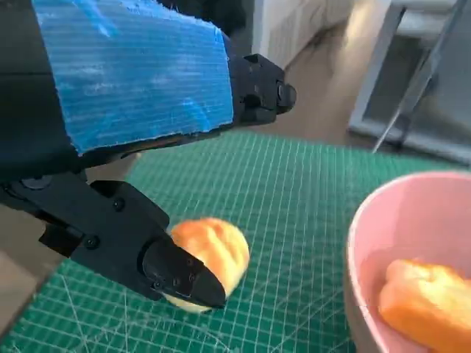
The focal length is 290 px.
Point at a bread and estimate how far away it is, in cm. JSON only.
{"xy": [213, 240], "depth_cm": 23.2}
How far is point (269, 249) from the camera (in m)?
0.281
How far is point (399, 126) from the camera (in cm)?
133.8
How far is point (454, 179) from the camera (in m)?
0.221
